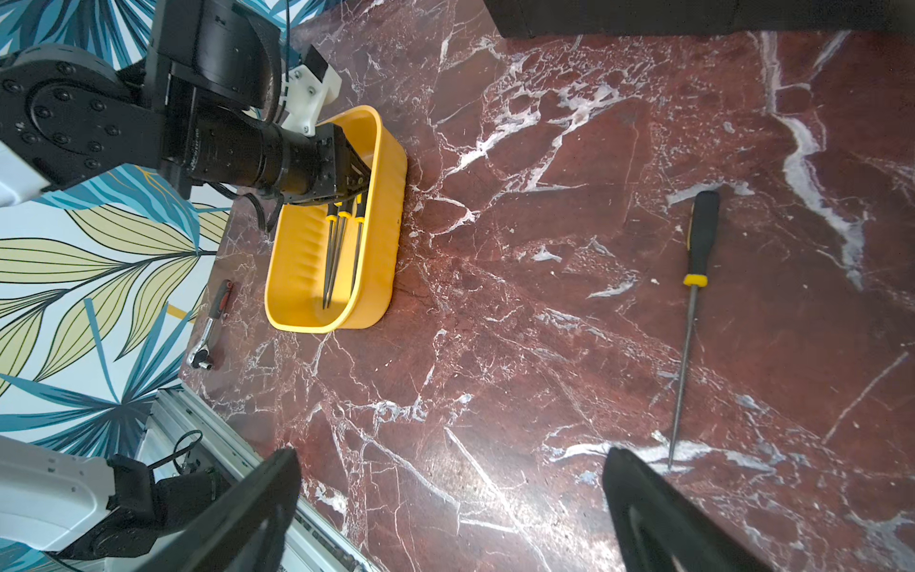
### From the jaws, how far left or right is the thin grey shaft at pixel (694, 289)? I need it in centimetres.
Close to 16.5 cm right.

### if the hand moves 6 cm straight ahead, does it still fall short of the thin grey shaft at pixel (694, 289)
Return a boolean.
True

